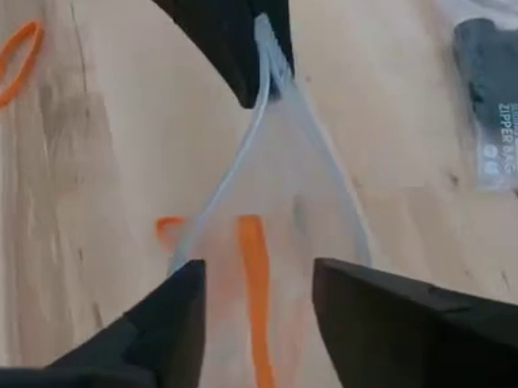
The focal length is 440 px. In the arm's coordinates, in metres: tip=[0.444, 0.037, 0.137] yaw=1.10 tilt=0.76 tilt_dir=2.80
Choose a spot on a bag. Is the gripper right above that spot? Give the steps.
Bag: at (272, 361)
Where the gripper would land: (269, 330)
Gap right in the image ≈ 0.001 m
Gap up in the image ≈ -0.016 m
Image right, in the arm's axes = (cos(yaw), sin(yaw)) = (cos(1.10), sin(1.10)) = (0.454, 0.891)
Image up, in the arm's axes = (-sin(yaw), cos(yaw)) = (-0.891, 0.454)
Move = gap right · image right + gap up · image up = 0.001 · (0.454, 0.891) + (-0.016) · (-0.891, 0.454) = (0.015, -0.006) m
Target = tip + move = (0.444, 0.037) + (0.015, -0.006) = (0.459, 0.031) m
Length of the move = √(0.015² + (-0.006)²) = 0.016 m
Lined up (within 0.02 m)? 0.016 < 0.02, so yes
